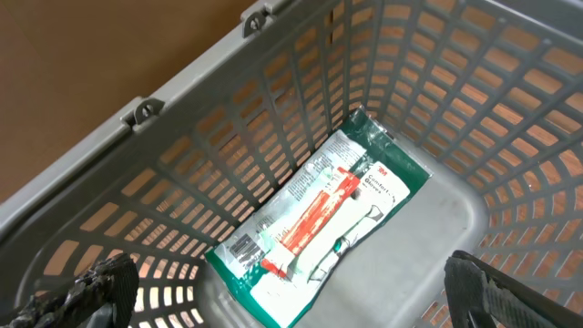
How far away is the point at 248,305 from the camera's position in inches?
14.16

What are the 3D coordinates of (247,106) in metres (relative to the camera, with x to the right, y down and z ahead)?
(-0.039, -0.051, 0.256)

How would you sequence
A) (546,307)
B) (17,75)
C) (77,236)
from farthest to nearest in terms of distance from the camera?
(17,75)
(77,236)
(546,307)

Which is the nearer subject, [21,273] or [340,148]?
[21,273]

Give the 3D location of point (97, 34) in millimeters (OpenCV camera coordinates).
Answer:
(-169, -113, 254)

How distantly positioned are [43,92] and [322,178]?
30.0cm

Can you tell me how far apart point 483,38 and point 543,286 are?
20.0 centimetres

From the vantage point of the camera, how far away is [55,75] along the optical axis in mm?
252

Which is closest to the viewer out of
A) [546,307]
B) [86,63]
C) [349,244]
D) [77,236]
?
[546,307]

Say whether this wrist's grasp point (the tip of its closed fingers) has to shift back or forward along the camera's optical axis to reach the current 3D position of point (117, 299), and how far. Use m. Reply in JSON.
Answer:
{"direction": "back", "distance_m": 0.019}

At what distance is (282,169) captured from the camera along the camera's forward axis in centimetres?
38.4

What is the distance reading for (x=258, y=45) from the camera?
21.7 cm

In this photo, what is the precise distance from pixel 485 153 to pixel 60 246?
0.40 metres

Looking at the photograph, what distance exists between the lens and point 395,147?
410 mm

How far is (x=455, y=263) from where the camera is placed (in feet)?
0.29

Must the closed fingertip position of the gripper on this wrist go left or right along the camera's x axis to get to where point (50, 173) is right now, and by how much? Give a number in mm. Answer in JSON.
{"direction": "left", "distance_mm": 146}

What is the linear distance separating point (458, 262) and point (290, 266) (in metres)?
0.29

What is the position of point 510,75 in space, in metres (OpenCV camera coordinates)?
(0.186, -0.076, 0.249)

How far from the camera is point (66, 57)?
0.25 meters

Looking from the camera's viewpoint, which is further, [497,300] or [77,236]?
[77,236]

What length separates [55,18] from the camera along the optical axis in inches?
9.01

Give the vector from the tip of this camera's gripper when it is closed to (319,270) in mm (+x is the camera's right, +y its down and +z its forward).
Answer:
(34, 94, 263)

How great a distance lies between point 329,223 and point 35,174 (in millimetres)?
313

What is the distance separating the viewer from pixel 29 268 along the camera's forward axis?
0.19 meters

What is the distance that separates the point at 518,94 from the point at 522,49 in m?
0.04

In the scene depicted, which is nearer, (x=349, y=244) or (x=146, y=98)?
(x=146, y=98)

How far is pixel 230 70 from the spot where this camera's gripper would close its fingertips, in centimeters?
16.3
